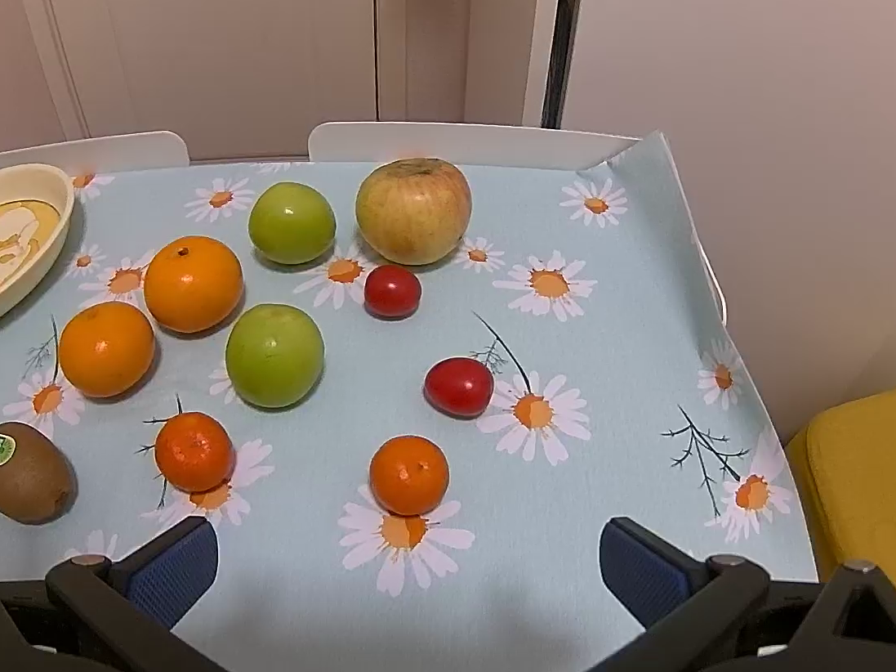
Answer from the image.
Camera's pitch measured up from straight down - 41°
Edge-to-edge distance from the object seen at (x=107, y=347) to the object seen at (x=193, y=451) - 2in
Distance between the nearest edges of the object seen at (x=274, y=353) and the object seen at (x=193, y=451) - 1in
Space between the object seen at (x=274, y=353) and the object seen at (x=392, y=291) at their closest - 2in
